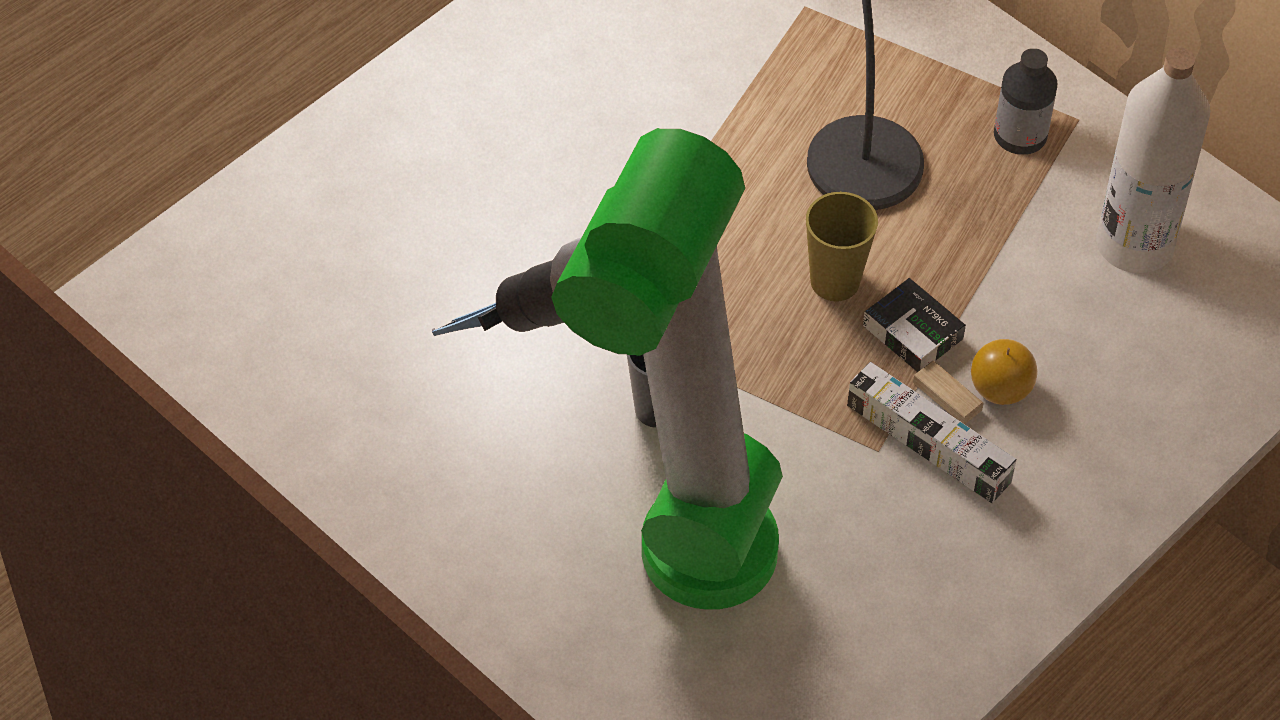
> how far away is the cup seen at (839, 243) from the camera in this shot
Around 3.28 meters
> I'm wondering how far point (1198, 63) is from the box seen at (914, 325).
Around 0.56 meters
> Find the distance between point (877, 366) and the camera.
Around 3.17 meters
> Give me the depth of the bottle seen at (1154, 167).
Around 3.15 meters
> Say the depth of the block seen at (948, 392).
Around 3.19 meters
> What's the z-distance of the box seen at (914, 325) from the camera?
Around 3.22 meters
